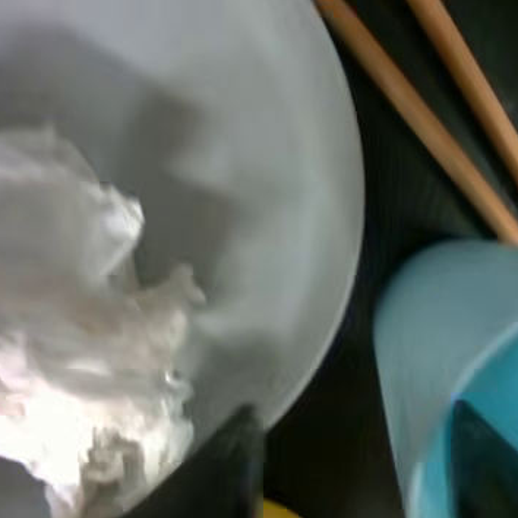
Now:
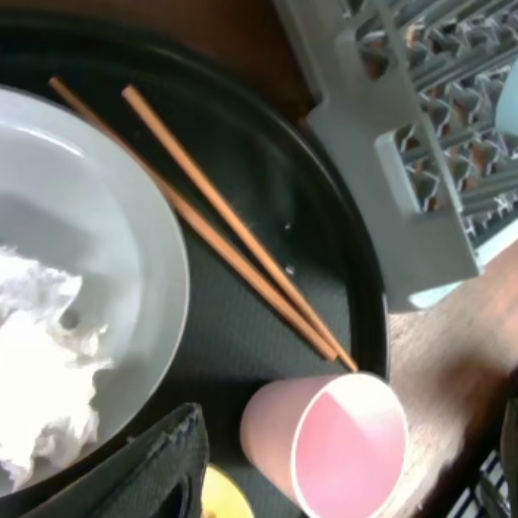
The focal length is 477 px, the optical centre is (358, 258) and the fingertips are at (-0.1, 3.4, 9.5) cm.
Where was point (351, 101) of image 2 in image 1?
out of view
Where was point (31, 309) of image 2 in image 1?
[52, 256]
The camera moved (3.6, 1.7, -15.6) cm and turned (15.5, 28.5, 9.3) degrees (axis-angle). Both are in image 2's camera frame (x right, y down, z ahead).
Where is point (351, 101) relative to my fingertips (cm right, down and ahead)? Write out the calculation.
In image 1: out of view, so can't triangulate
Depth ≈ 32.4 cm
Right of the camera = (x - centre x) × depth / focal length = (351 - 358) × 32.4 / 477 = -0.5 cm
Down from the camera = (y - centre y) × depth / focal length = (101 - 258) × 32.4 / 477 = -10.7 cm
From the fingertips = (right, down, depth) - fingertips = (-0.5, -10.7, 32.4) - (-0.1, 3.4, 9.5) = (-0.4, -14.1, 22.9) cm
Between the fingers? no
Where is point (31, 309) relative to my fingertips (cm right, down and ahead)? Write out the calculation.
In image 1: (52, 256)
Lens distortion: small
Without the rotation = (52, 256) rotated by (-15.5, -28.5, -9.3) degrees = (-546, 570)
Disparity in x = -546 - 31 = -577 px
Pixels from centre = -546 - 358 = -904 px
Depth = (focal length × move right - pixels from centre × move ahead) / disparity = (477 × 3.6 - (-904) × (-15.6)) / (-577) = (1717.2 - 14102.4) / (-577) = -12385.2 / (-577) = 21.5 cm
Right of the camera ≈ -14.9 cm
Down from the camera ≈ 2.3 cm
From the fingertips = (right, down, depth) - fingertips = (-14.9, 2.3, 21.5) - (-0.1, 3.4, 9.5) = (-14.8, -1.1, 12.0) cm
Between the fingers? no
